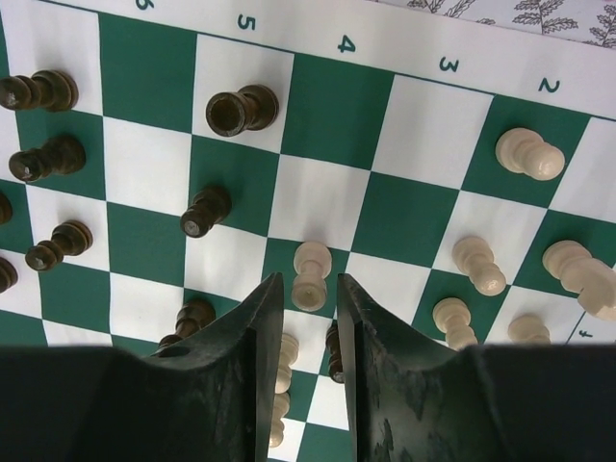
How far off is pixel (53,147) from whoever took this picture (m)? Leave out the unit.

0.145

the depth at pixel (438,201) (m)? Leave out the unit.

0.155

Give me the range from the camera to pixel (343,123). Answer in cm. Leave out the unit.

14.5

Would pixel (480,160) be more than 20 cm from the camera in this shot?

no

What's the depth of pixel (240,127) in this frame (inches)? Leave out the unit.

4.6

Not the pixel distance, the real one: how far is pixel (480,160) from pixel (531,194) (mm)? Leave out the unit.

26

